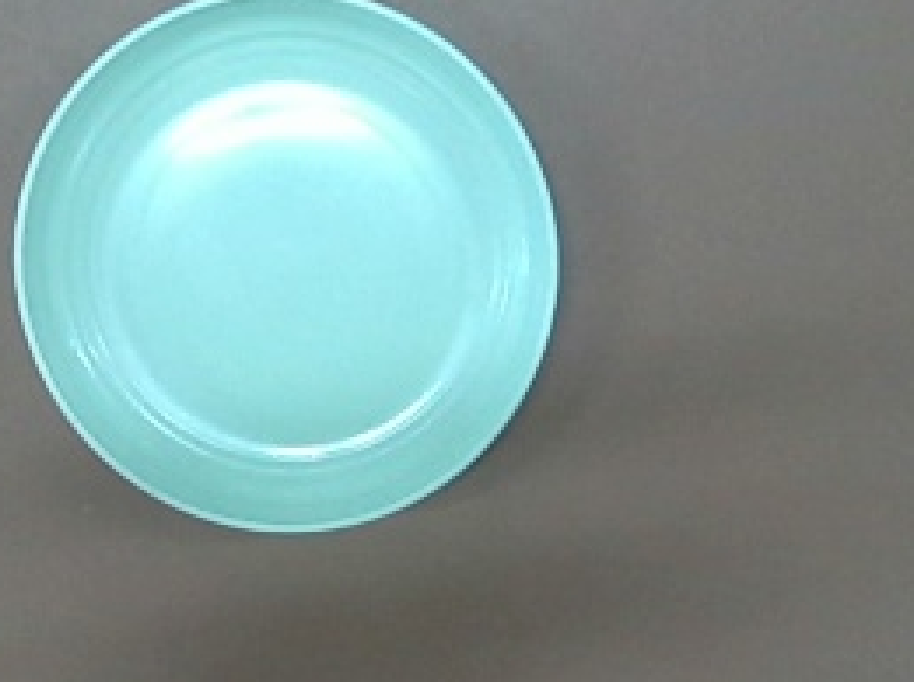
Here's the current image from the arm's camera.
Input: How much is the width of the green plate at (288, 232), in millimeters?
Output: 196
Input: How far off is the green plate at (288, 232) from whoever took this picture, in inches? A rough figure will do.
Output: 20
